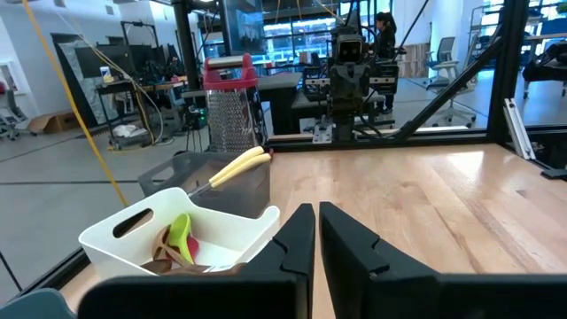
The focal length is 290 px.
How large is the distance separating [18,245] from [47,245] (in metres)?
0.25

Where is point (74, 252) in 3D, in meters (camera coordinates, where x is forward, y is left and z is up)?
(0.388, 0.288, -0.123)

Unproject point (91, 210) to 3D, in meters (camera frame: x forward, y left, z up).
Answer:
(2.527, 1.726, -0.425)

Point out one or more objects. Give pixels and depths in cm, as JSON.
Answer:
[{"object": "knife handles", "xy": [238, 168], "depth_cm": 49.7}]

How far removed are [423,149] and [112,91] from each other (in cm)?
516.3

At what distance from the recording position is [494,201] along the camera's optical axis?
436mm

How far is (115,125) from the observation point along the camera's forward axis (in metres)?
5.19

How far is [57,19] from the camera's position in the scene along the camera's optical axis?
445.3 centimetres

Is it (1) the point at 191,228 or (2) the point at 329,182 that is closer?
(1) the point at 191,228

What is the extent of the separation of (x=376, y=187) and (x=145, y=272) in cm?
39.9

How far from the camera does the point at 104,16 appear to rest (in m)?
4.65

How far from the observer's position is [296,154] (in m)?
0.74

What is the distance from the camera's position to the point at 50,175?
3477mm

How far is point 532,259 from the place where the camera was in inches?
12.58

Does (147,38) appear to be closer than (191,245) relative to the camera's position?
No

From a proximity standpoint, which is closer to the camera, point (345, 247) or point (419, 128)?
point (345, 247)

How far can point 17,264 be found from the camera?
6.153ft

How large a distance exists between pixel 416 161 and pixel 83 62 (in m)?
5.37
